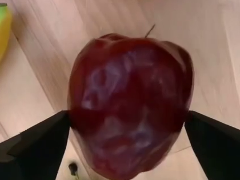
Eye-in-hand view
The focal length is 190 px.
Operator: How far is it from the fingertips to the dark red apple @ <130, 101>?
Robot: Approximately 1.2 inches.
